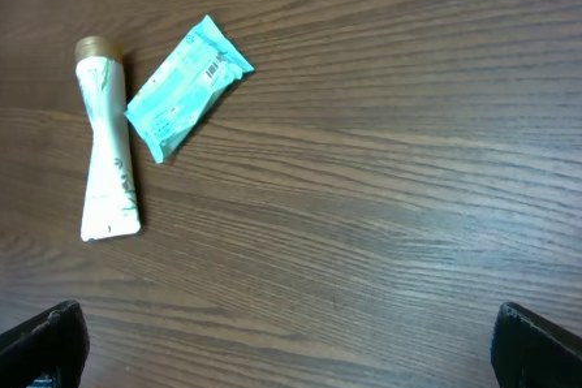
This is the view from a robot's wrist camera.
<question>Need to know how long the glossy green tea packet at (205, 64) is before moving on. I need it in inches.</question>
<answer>5 in</answer>
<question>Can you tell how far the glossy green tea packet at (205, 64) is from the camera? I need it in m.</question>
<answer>0.40 m</answer>
